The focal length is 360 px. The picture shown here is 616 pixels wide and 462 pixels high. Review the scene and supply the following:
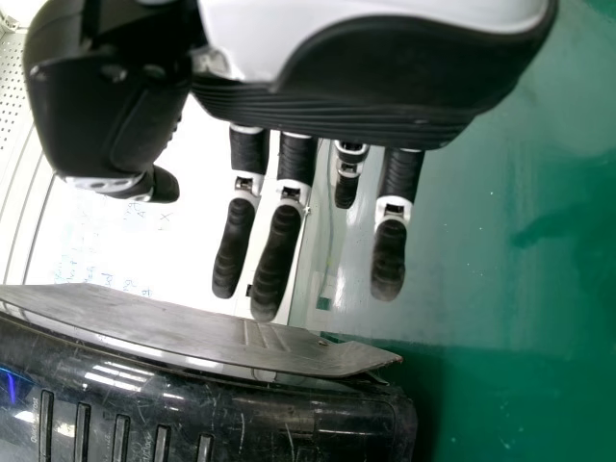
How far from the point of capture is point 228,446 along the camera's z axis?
0.406ft

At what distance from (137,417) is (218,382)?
3.7 centimetres

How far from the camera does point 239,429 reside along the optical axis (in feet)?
0.419

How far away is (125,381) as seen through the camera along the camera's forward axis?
12.2 centimetres

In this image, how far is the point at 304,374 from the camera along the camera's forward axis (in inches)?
6.43

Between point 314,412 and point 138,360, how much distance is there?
0.077 m

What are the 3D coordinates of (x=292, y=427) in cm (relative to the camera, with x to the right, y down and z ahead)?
(-1.8, 8.3, 13.4)

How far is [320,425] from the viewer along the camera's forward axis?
13.7 cm

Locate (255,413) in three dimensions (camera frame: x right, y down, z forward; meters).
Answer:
(-0.032, 0.076, 0.133)

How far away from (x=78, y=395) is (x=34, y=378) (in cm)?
2.2

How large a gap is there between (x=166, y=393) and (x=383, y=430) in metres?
0.093

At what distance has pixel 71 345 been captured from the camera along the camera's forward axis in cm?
12.2

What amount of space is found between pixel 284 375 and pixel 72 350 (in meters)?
0.095

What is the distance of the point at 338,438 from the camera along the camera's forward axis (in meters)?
0.137

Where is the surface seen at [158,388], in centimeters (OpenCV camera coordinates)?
(-7.1, 6.5, 12.6)

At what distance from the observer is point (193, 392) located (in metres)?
0.130

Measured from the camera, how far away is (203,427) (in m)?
0.124

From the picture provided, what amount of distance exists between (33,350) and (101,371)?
0.109 ft
